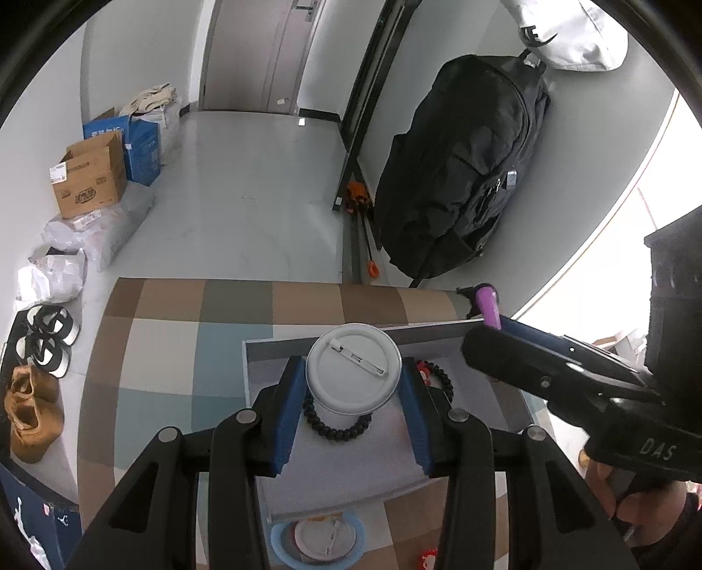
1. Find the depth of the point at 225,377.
Roughly 17.7 cm
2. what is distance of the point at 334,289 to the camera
Roughly 25.8 cm
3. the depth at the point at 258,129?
Roughly 148.5 cm
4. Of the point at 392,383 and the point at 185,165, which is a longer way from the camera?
The point at 185,165
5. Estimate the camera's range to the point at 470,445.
Roughly 6.1 cm
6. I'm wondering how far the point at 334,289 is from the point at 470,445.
Roughly 20.8 cm
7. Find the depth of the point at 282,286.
Roughly 24.3 cm
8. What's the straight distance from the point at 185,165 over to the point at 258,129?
Roughly 68.3 cm
